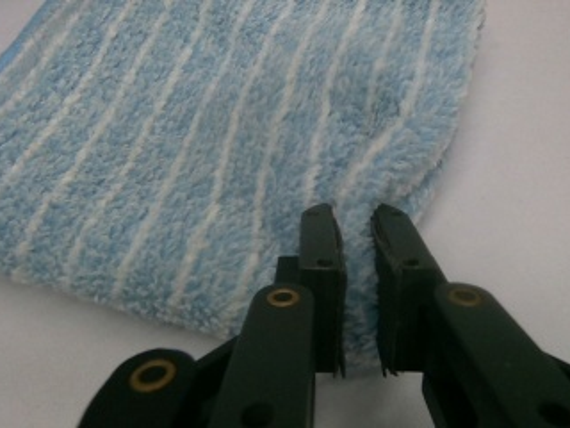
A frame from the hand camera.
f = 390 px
Report the depth value at pixel (x=136, y=120). Round it. 13 cm
Given 20 cm, is the cloth @ (x=203, y=170) nearer the camera than that? yes
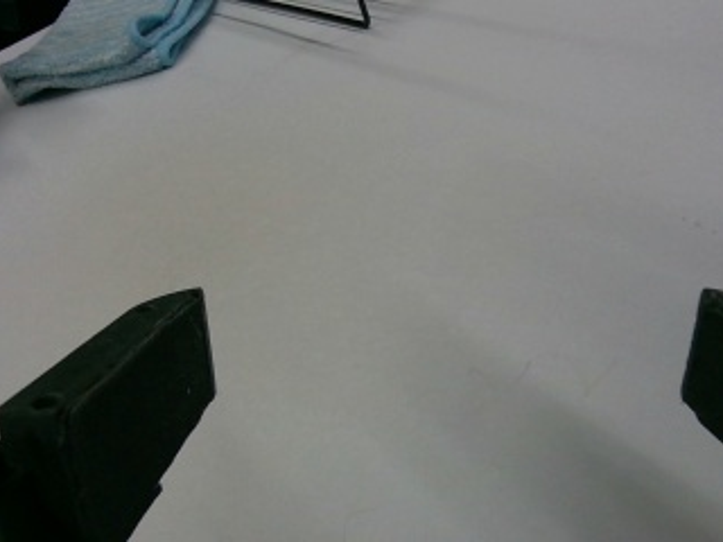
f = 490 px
Report the depth value at the cloth @ (x=105, y=46). Round it. 40 cm
Given 9.4 cm, is pixel (x=349, y=188) nearer the camera than that? no
